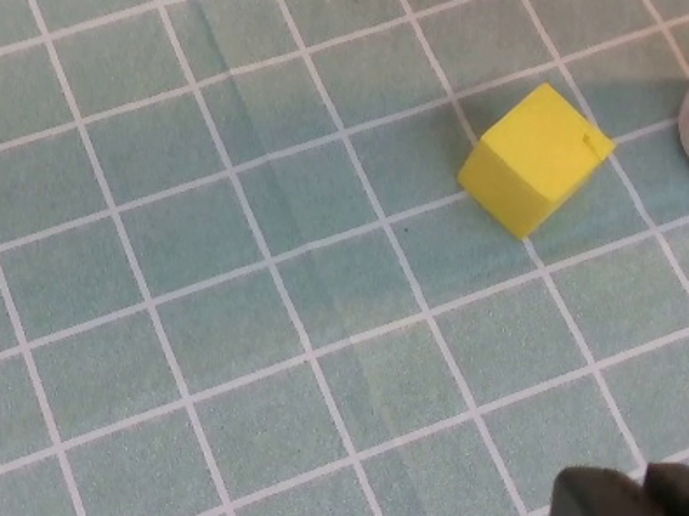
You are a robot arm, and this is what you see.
1. Can the hand, opened 2 centimeters, get around the yellow block? Reply YES or NO.
NO
